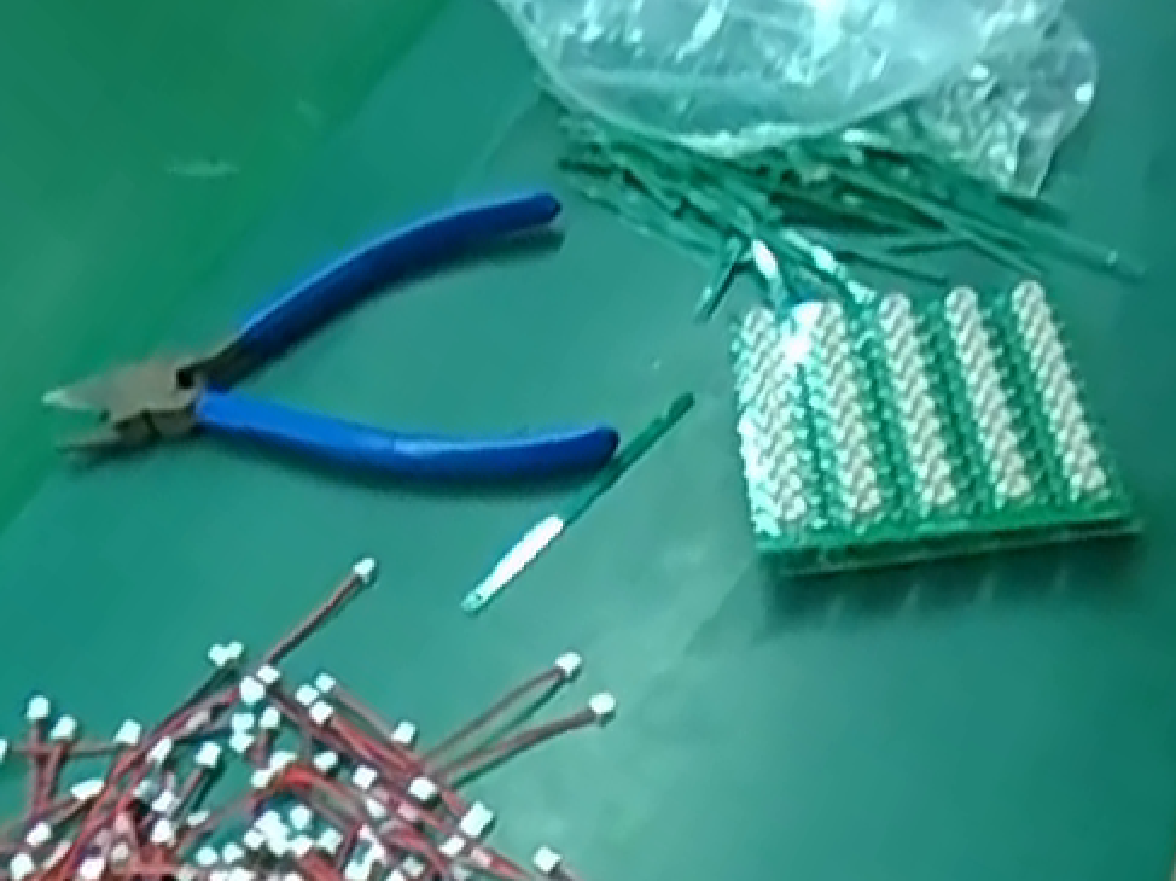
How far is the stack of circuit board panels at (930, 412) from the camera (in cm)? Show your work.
Edges: (739, 450), (1088, 404)
Real size across the line of sight ≈ 8.9 cm
Size in pixels = √((1088 − 739)² + (450 − 404)²) = 352 px
Focal length ≈ 1640 px
Depth = focal length × real size / size in pixels = 1640 × 8.9 / 352 = 41.5 cm
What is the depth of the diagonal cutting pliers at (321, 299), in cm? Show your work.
Edges: (48, 395), (619, 442)
Real size across the line of sight ≈ 15.6 cm
Size in pixels = √((619 − 48)² + (442 − 395)²) = 573 px
Depth = focal length × real size / size in pixels = 1640 × 15.6 / 573 = 44.6 cm
